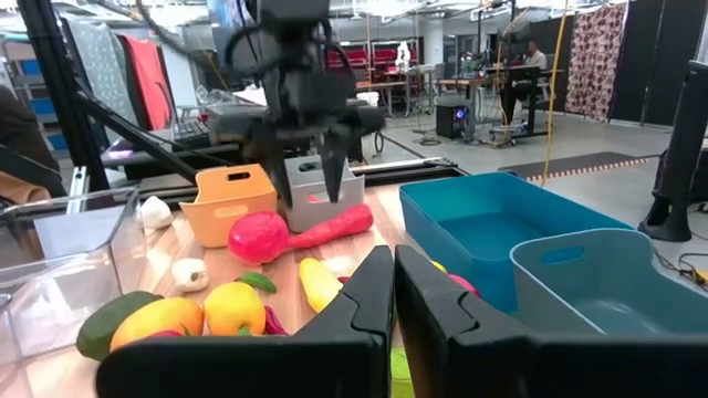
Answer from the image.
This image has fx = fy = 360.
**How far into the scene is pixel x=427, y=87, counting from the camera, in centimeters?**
544.4

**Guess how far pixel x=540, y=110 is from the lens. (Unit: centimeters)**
534.0

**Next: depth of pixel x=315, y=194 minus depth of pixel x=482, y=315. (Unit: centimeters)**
46.9

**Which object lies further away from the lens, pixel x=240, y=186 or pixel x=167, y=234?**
pixel x=240, y=186

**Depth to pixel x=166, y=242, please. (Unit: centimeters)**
57.3

